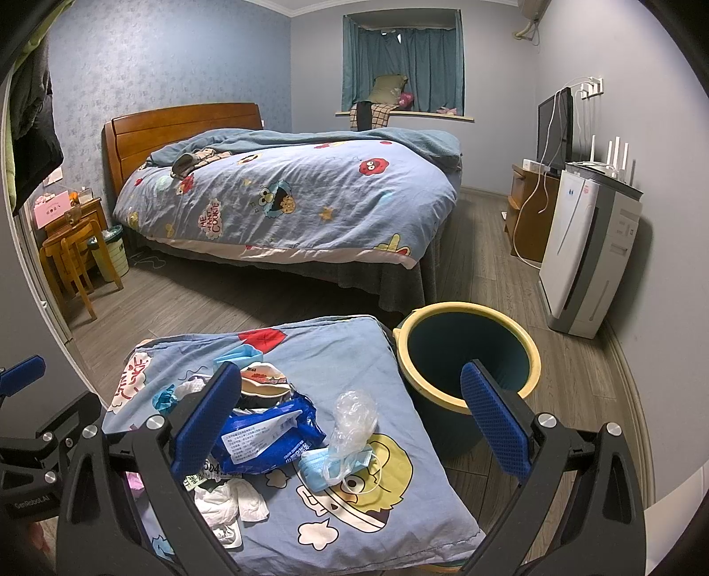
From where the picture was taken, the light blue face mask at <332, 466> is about 246mm away.
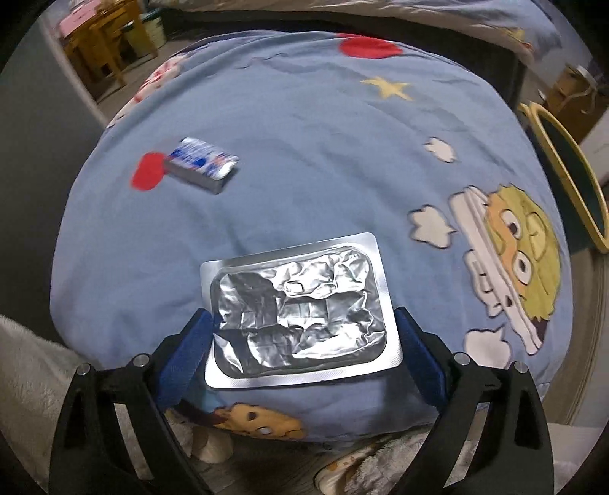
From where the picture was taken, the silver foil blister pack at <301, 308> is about 107mm away.
